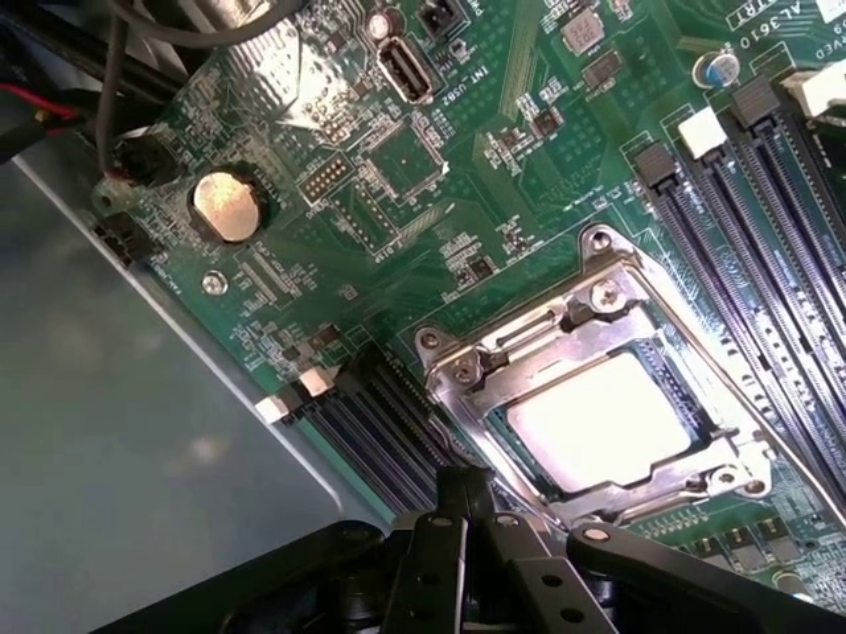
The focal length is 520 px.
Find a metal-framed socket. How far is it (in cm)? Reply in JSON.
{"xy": [595, 297], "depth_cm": 13.8}
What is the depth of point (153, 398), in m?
0.15
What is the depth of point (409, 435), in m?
0.17
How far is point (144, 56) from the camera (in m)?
0.15
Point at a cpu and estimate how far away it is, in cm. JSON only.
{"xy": [602, 420], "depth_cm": 15.2}
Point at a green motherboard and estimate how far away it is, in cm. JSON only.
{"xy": [398, 173], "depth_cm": 13.9}
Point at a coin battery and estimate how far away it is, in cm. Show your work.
Position in the image: (228, 206)
Edge pixels: (204, 176), (257, 230)
Apparent size = sqrt((257 - 204)^2 + (230 - 176)^2) = 76 px
Real size: about 2.0 cm
Distance = focal length * real size / apparent size = 520 * 2.0 / 76 = 13.7 cm
